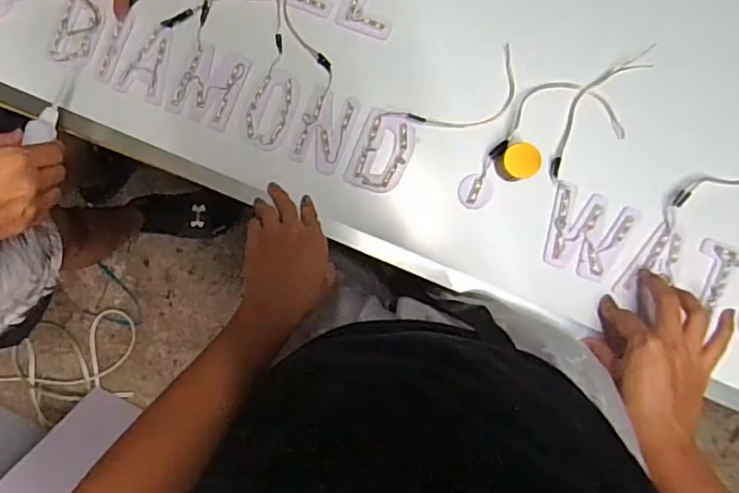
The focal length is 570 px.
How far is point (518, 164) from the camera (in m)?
0.532
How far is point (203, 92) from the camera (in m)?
0.600
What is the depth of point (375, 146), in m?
0.581
